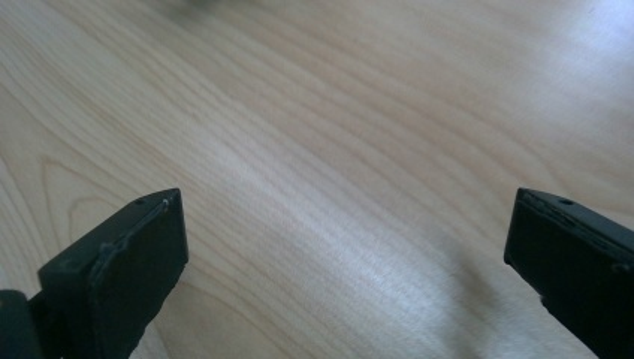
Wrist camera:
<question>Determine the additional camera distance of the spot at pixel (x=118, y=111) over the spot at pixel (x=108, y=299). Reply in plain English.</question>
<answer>Approximately 9.5 centimetres.</answer>
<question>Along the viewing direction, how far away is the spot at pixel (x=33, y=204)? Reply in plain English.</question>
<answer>Around 12.9 centimetres.</answer>
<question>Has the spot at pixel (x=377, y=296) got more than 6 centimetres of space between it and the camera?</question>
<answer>yes</answer>
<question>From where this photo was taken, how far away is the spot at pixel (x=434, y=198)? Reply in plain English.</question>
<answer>I'd estimate 12.3 centimetres.</answer>
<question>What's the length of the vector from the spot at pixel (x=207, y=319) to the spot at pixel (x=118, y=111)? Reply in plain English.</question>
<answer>approx 10.7 centimetres</answer>
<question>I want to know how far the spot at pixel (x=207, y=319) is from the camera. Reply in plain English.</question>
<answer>Looks like 10.5 centimetres.</answer>
